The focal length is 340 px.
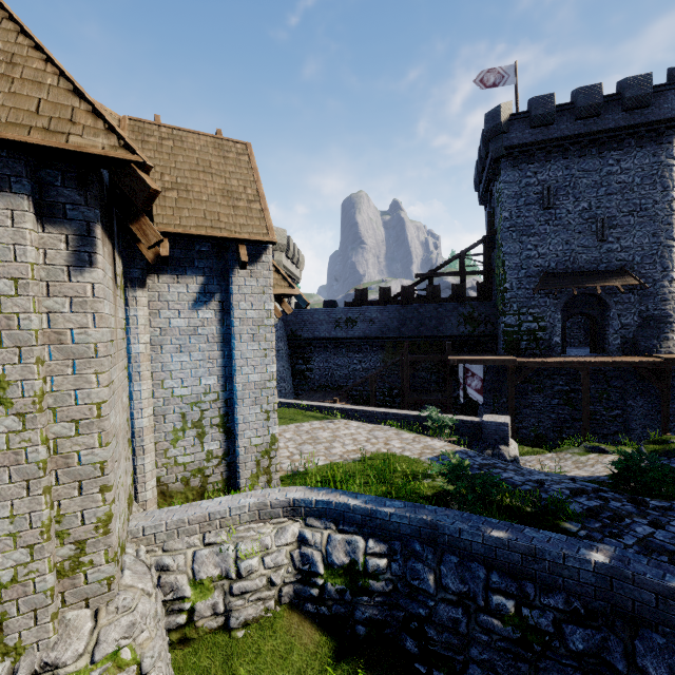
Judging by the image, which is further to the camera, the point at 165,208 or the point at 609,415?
the point at 609,415

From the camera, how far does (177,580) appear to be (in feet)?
18.0

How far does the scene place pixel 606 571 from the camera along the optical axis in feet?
15.0

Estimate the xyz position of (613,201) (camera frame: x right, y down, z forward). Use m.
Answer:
(17.81, -8.75, 21.80)

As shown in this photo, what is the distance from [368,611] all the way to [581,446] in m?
15.3

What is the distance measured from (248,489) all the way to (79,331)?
5334 mm

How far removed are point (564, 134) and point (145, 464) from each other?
28.9m

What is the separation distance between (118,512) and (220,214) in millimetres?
5937

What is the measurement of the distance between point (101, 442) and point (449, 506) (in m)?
6.48

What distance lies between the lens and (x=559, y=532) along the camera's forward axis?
6.22m

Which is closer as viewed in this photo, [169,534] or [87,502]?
[87,502]

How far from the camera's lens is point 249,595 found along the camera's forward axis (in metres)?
5.68

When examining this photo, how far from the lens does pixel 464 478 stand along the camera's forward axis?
6.44 m

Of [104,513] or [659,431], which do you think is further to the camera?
[659,431]

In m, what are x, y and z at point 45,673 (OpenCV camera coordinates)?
(-3.29, 3.79, 3.81)

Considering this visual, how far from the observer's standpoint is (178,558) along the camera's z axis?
5.68m

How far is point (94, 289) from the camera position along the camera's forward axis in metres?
4.20

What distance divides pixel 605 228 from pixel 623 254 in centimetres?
204

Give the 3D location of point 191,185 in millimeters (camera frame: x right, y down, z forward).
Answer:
(-3342, -3487, 7723)

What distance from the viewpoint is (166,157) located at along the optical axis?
25.8 feet

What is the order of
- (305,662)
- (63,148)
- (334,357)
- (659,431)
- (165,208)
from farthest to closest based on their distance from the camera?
1. (334,357)
2. (659,431)
3. (165,208)
4. (305,662)
5. (63,148)

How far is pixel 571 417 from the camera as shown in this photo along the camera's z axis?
22.2m

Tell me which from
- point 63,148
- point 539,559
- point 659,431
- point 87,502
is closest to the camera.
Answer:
point 63,148
